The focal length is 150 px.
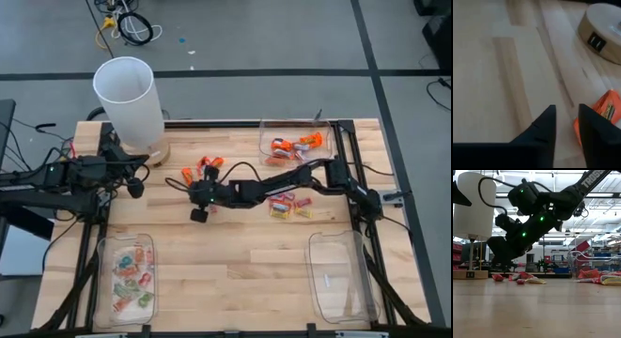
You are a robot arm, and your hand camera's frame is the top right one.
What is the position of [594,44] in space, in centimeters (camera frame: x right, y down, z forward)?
(9.3, -6.4, 23.8)

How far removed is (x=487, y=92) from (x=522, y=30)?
123 mm

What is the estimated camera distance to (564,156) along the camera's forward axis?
0.469 ft

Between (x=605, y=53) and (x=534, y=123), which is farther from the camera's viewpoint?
(x=605, y=53)

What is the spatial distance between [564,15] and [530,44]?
0.122m

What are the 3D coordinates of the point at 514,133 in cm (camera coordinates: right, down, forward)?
(-2.1, 4.8, 14.8)

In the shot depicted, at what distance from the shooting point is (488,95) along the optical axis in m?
0.166

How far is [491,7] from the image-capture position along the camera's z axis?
0.854 feet

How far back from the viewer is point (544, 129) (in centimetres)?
6.9

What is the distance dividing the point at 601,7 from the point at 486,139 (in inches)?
11.33

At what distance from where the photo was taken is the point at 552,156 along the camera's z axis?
79 millimetres

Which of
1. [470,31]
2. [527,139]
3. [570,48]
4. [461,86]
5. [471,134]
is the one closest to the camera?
[527,139]

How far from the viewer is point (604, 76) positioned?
21.7 cm

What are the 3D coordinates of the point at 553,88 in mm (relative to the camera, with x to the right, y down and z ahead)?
(21, 6, 187)

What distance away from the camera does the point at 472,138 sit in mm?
139

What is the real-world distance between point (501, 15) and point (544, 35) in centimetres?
7.8

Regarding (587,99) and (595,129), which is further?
(587,99)

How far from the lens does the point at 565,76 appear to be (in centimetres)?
20.3

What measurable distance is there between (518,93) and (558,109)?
0.158ft

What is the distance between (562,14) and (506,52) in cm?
15.7

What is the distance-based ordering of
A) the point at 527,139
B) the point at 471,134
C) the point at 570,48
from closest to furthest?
the point at 527,139, the point at 471,134, the point at 570,48

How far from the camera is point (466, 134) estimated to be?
14.0cm
